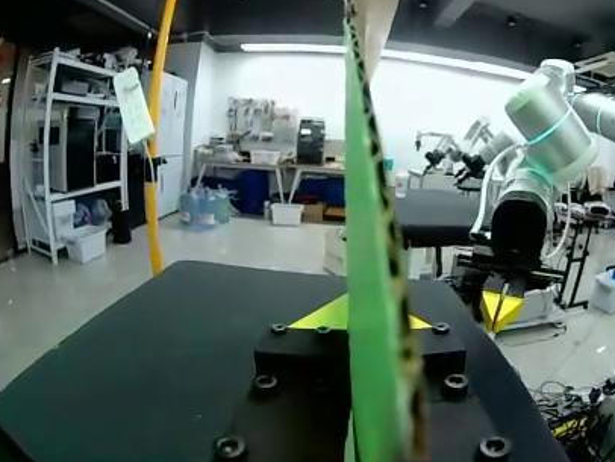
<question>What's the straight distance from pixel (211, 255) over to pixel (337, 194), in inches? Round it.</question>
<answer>around 82 inches</answer>
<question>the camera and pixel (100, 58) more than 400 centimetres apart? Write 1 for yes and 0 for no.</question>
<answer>0</answer>
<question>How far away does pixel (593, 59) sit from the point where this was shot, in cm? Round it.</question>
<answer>around 271 centimetres</answer>
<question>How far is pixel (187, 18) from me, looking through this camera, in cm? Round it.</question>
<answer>around 397 centimetres</answer>
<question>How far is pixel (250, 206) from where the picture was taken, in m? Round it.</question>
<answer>around 4.56 metres</answer>
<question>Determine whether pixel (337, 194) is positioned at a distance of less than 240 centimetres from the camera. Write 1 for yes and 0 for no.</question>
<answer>0</answer>
